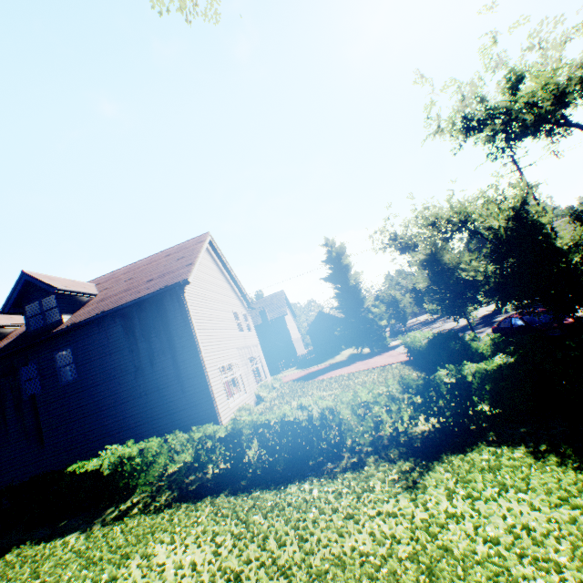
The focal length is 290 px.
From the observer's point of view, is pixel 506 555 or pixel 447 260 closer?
pixel 506 555

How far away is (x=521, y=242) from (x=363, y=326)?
74.1 ft

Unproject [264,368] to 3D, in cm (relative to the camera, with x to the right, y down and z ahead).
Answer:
(-201, 576, 2180)

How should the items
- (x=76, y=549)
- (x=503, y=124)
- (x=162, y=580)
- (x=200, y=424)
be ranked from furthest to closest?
(x=503, y=124) > (x=200, y=424) > (x=76, y=549) > (x=162, y=580)

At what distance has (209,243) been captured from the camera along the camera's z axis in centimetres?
1975

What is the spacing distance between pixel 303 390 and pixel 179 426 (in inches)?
292

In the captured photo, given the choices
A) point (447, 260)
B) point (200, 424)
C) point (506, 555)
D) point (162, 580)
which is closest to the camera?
point (506, 555)

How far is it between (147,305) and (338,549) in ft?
40.5

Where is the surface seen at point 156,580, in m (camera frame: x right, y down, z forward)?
(-2.28, 4.88, 4.92)

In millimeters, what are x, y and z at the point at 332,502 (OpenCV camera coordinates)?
(816, 4247, 5871)

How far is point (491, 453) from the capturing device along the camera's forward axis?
20.5ft

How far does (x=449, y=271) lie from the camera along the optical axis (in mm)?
17625

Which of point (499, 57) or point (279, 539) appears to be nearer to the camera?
point (279, 539)

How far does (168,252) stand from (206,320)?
666 centimetres

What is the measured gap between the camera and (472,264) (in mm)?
11539

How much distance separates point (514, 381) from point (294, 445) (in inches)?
239

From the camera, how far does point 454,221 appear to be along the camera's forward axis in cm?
3644

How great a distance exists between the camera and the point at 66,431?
1348 centimetres

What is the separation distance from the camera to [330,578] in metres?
4.01

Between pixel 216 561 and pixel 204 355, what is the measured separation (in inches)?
345

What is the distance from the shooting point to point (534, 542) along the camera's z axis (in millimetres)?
3885

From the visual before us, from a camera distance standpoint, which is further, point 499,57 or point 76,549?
point 499,57

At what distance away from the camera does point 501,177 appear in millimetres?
36906
